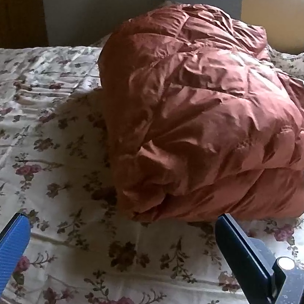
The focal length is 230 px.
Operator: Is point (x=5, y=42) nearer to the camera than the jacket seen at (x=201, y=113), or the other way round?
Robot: the jacket seen at (x=201, y=113)
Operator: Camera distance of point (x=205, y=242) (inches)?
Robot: about 7.9in
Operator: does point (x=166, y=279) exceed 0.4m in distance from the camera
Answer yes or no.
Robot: no
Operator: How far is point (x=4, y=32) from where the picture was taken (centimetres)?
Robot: about 105.5cm
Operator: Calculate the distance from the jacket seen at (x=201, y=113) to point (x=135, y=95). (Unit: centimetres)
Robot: about 7.0cm
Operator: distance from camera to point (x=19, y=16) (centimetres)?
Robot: about 112.7cm
